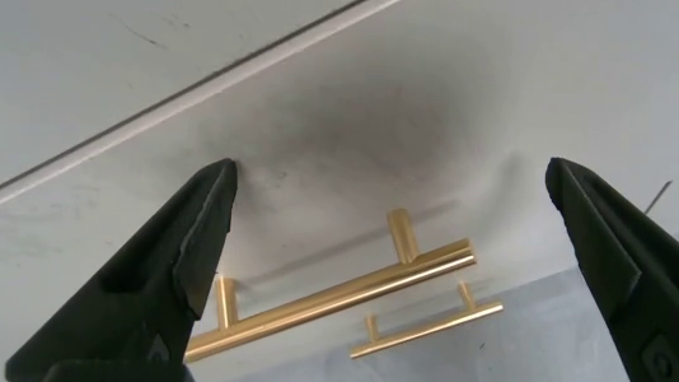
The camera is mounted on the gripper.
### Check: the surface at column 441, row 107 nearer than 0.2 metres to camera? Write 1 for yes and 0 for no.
1

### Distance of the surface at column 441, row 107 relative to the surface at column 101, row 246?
0.145 metres

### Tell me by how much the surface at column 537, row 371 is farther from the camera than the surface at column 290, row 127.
0.378 metres

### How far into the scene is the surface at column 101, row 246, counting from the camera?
0.173 metres

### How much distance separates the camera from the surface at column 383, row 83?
0.126 metres

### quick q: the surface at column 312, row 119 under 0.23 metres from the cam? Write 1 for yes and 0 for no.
1

